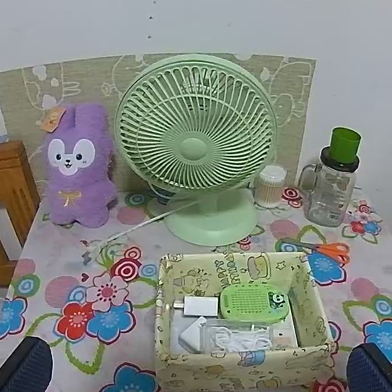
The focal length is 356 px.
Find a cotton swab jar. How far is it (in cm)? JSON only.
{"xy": [271, 185], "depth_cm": 66.9}
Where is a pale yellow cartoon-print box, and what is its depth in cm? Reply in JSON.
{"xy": [245, 369], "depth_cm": 37.1}
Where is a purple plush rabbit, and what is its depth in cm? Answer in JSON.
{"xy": [80, 166], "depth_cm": 59.2}
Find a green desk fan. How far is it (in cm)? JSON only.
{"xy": [196, 140], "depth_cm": 43.9}
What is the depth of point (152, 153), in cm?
46.5
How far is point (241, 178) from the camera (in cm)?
50.8
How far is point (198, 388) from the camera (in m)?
0.405
